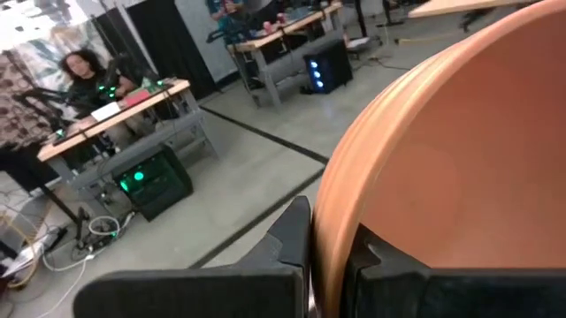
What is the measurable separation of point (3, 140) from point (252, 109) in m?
2.203

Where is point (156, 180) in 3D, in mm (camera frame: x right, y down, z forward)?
(-974, 146, 2166)

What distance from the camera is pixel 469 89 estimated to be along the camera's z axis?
108mm

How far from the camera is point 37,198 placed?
7.843 feet

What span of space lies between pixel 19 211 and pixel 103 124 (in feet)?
3.653

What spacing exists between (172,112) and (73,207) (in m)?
1.187

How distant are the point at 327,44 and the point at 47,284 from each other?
305.8cm

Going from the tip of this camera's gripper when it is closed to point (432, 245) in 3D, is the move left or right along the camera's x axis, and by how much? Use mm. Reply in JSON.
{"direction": "right", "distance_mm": 56}

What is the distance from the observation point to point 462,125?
0.387 feet

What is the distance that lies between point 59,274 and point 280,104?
231.2cm

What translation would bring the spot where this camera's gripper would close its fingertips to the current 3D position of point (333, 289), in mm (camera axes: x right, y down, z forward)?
(1, 11, -43)

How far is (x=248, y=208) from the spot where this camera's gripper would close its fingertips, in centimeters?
177.9

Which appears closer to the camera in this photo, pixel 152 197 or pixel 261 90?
pixel 152 197

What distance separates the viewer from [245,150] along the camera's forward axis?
257.0cm

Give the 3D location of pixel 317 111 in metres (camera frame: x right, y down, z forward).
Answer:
(0.296, -0.460, 2.651)

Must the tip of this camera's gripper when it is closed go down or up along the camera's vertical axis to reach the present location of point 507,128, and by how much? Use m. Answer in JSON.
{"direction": "up", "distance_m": 0.033}

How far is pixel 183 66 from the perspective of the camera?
363.3cm

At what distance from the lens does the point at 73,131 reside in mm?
2108

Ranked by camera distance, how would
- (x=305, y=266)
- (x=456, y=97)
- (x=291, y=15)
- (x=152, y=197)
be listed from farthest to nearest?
(x=291, y=15), (x=152, y=197), (x=456, y=97), (x=305, y=266)

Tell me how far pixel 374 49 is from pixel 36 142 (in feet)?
11.527

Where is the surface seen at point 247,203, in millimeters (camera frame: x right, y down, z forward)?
(-250, 278, 1890)

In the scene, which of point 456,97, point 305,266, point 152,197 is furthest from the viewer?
point 152,197

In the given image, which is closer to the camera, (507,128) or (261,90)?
(507,128)

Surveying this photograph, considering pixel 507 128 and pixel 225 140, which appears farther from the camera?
pixel 225 140

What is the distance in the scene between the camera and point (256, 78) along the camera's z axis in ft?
9.953

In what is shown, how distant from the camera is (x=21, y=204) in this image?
2.312 metres

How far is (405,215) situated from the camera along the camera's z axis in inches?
4.74
